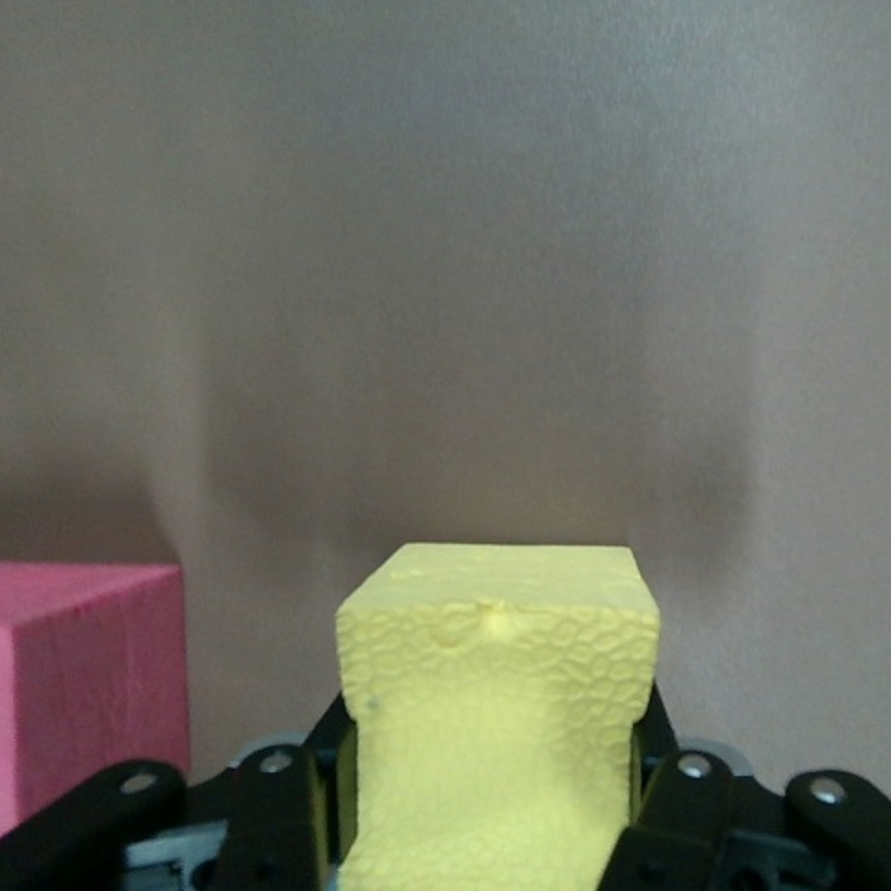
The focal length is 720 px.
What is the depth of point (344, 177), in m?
0.191
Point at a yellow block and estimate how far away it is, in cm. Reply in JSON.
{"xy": [500, 659], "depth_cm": 12.8}
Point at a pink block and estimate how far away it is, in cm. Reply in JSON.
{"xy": [67, 654], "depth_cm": 15.5}
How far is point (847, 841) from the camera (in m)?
0.097
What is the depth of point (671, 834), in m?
0.093
